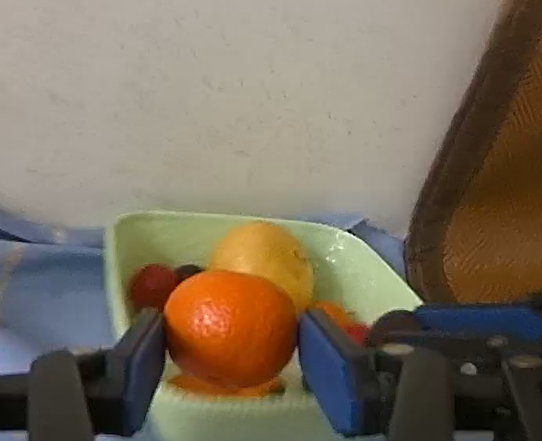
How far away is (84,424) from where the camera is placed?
0.259 feet

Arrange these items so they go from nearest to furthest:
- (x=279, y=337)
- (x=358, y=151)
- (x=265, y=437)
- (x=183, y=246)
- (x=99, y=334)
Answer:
1. (x=279, y=337)
2. (x=265, y=437)
3. (x=99, y=334)
4. (x=183, y=246)
5. (x=358, y=151)

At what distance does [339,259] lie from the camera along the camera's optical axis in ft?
1.28

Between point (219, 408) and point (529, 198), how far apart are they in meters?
0.34

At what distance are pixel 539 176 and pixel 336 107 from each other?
18.9 centimetres

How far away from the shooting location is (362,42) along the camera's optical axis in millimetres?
362

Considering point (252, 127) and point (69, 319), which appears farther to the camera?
point (252, 127)

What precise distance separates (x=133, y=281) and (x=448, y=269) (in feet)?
0.81

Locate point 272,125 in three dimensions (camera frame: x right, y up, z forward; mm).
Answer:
(1, 61, 376)

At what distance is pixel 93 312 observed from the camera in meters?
0.33

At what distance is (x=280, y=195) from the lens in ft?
1.33

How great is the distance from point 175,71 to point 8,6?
0.11 m

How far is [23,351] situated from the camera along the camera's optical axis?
0.27 m

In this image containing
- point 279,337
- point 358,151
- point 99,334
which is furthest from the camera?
point 358,151

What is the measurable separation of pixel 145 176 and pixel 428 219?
21.4 cm

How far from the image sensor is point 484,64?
1.219 feet

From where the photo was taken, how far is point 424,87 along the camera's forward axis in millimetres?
393

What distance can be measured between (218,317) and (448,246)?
34.3cm

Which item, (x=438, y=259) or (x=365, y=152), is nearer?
(x=365, y=152)

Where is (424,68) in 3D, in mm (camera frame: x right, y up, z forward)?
(107, 103, 384)

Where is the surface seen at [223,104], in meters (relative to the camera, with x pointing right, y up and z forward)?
(-0.029, 0.072, 0.358)

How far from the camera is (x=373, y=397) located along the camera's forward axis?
0.11m

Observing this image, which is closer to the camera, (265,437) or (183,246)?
(265,437)
